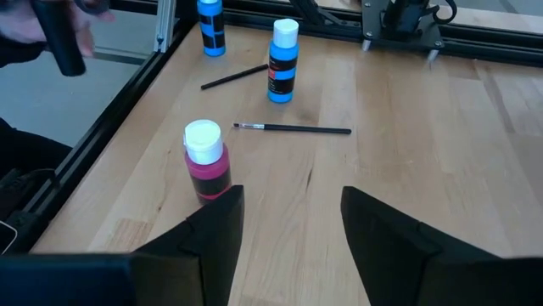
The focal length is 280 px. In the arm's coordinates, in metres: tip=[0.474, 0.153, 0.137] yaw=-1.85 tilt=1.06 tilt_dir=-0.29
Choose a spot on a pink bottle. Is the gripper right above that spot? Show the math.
Pink bottle: at (206, 161)
Where the gripper would land: (279, 291)
Offset right in the image: about -0.056 m
Offset up in the image: about 0.067 m
Image right, in the arm's axes = (cos(yaw), sin(yaw)) = (cos(-1.85), sin(-1.85)) = (-0.276, -0.961)
Image up, in the arm's axes = (-sin(yaw), cos(yaw)) = (0.961, -0.276)
Move = offset right * image right + offset up * image up = -0.056 * (-0.276, -0.961) + 0.067 * (0.961, -0.276) = (0.080, 0.035) m
New position = tip + move = (0.474, 0.153) + (0.080, 0.035) = (0.554, 0.188) m
Distance to move = sqrt(0.080^2 + 0.035^2) = 0.087 m
Lined up (within 0.02 m)? 0.087 >= 0.02, so no
